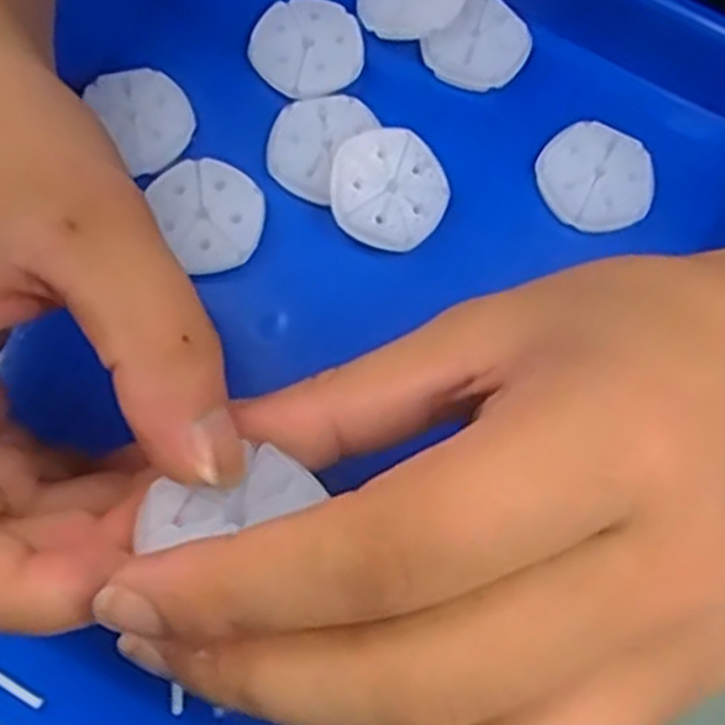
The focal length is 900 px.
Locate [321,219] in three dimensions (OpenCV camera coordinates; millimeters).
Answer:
(-13, -47, 297)

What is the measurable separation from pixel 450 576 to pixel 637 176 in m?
0.198

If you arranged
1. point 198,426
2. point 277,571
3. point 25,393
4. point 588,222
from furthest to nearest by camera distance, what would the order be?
point 588,222 → point 25,393 → point 198,426 → point 277,571

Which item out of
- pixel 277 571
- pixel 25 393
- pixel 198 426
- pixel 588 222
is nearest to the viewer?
pixel 277 571

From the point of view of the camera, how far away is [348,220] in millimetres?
281

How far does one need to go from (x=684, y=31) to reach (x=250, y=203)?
0.165 meters

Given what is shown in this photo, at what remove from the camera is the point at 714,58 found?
308 mm

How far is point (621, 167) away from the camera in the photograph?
29.7cm

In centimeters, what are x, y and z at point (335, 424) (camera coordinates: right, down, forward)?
(-0.6, 1.3, 18.8)

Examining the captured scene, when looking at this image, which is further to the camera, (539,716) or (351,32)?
(351,32)

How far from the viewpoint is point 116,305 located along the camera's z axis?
174mm

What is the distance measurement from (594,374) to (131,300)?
8.8 cm

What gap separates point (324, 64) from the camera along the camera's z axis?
0.303 metres

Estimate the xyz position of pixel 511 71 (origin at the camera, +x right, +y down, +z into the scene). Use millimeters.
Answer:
(52, -101, 309)

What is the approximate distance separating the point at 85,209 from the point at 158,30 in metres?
0.155

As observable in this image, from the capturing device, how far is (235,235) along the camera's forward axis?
28.2cm

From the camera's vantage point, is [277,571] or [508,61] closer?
[277,571]

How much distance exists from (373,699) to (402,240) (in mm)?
167

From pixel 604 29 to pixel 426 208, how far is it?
10.8 centimetres

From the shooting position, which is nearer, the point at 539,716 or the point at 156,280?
the point at 539,716

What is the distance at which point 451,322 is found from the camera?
19.4 centimetres

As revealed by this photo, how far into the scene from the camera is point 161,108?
0.971 ft

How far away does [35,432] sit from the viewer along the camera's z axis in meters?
0.233
